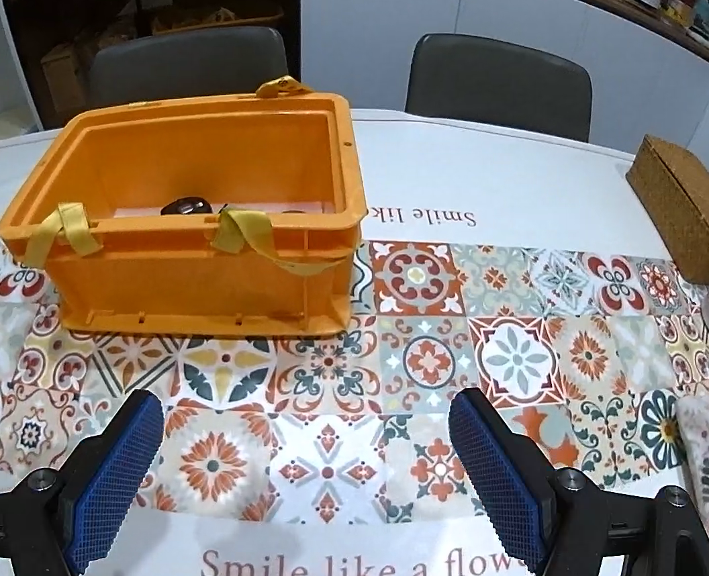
In this picture, how far from the camera is the point at (305, 375)? 35.5 cm
In this picture, how far from the camera is the point at (231, 23)? 92.1 cm
In this picture, how far from the camera is the point at (125, 7)? 115.4 cm
In this picture, how far from the camera is the point at (569, 238)? 50.4 cm
In this picture, how far from the camera is the point at (637, 315)? 43.5 cm
In this picture, how far from the camera is the point at (126, 143)? 37.2 cm
Depth to the point at (177, 219), please. 25.6 cm
Please give distance of the point at (125, 7) from the point at (637, 315). 181.5 cm
